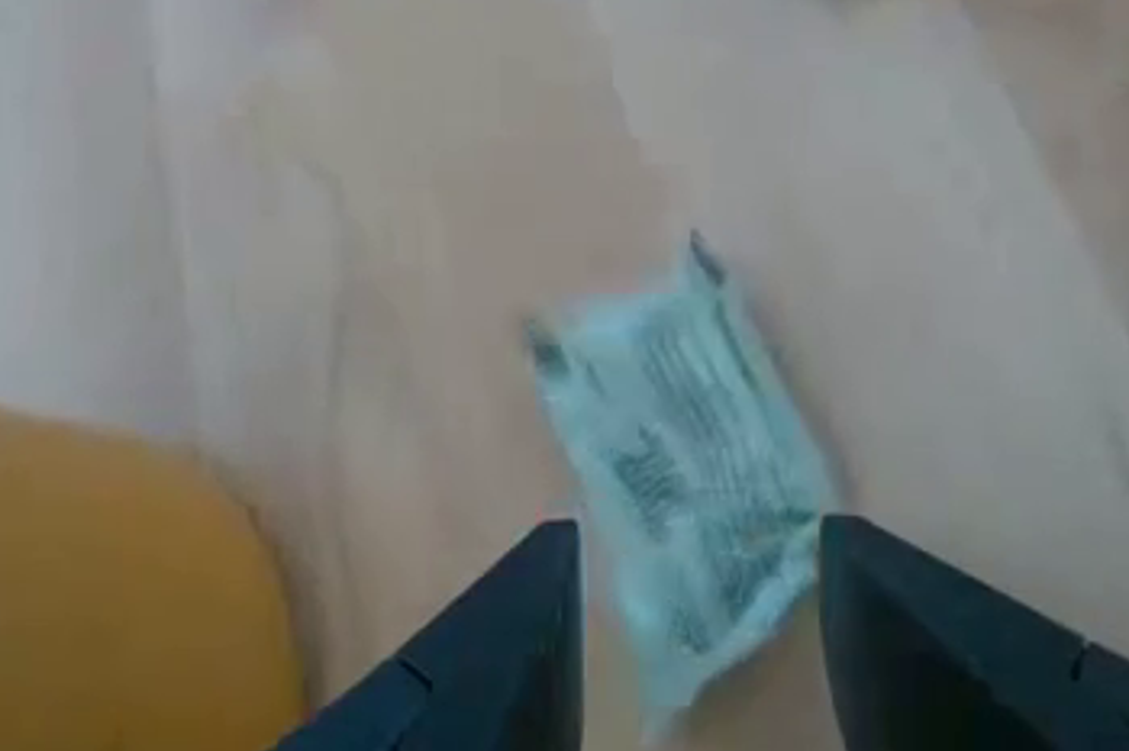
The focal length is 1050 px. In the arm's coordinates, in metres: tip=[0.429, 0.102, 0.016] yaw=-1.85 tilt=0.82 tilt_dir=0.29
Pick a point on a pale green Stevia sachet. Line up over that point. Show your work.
Pale green Stevia sachet: at (675, 423)
Going straight down, the gripper lands at: (762, 572)
Gap right in the picture ≈ -0.011 m
Gap up in the picture ≈ 0.020 m
Picture right, in the arm's axes = (cos(yaw), sin(yaw)) = (cos(-1.85), sin(-1.85)) = (-0.276, -0.961)
Picture up, in the arm's axes = (-sin(yaw), cos(yaw)) = (0.961, -0.276)
Move = gap right × picture right + gap up × picture up = -0.011 × (-0.276, -0.961) + 0.020 × (0.961, -0.276) = (0.022, 0.005) m
Goal = tip + move = (0.429, 0.102) + (0.022, 0.005) = (0.451, 0.107) m
Length of the move = √(0.022² + 0.005²) = 0.023 m
Already lined up (within 0.02 m)? 0.023 ≥ 0.02, so no
